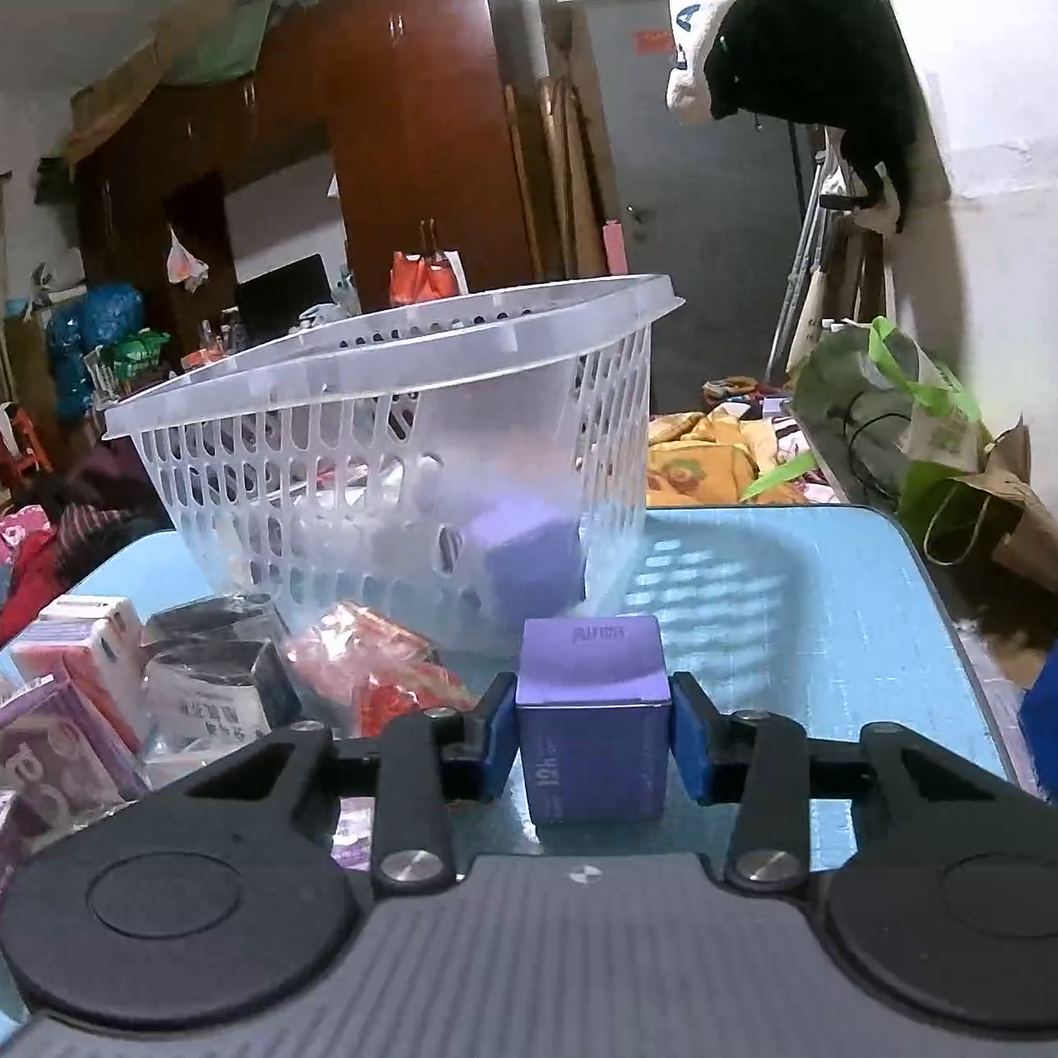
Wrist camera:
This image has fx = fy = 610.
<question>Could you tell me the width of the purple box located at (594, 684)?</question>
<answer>3.1 cm</answer>
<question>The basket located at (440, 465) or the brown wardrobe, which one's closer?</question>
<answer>the basket</answer>
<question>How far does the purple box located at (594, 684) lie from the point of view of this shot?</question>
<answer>12.2 cm</answer>
